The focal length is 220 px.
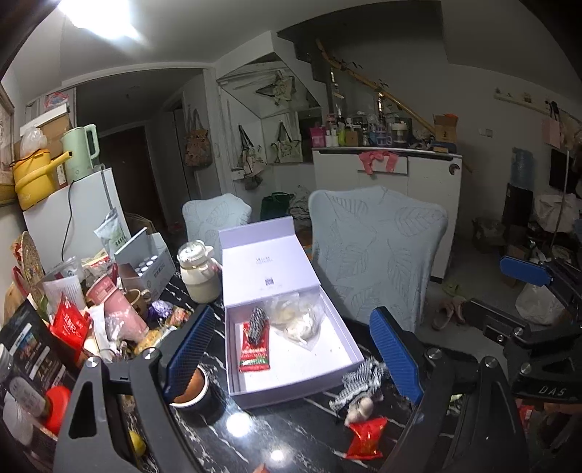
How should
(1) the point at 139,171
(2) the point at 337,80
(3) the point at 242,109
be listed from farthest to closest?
(1) the point at 139,171, (3) the point at 242,109, (2) the point at 337,80

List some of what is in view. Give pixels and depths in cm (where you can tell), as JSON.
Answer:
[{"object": "fridge", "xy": [73, 222]}, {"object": "white jug", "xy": [198, 274], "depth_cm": 51.8}, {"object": "red wrapper", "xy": [365, 437]}, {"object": "bowl", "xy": [187, 387]}, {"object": "red packet", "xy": [254, 355], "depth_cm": 39.2}, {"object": "open lavender box", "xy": [349, 368], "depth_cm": 30.6}]

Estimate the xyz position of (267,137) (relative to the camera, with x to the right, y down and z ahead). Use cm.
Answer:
(-24.6, -120.3, 226.9)

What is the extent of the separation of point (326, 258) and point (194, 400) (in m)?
0.574

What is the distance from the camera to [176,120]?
2447 millimetres

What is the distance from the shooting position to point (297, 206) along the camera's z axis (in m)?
2.184

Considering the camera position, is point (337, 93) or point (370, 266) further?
point (337, 93)

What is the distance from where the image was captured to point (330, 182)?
1752 mm

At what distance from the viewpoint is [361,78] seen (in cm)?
145.5

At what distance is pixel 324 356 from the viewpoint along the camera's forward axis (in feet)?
1.258

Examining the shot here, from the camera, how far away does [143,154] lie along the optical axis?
292.2 cm

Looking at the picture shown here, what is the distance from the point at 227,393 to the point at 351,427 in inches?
8.80

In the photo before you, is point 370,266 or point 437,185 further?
point 437,185

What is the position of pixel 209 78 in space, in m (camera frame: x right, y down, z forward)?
(-0.727, -1.521, 1.502)

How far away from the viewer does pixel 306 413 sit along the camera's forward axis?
0.933 ft

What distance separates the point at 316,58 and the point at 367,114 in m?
0.727

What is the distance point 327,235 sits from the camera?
0.719 meters

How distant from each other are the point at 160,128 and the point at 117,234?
10.182 feet
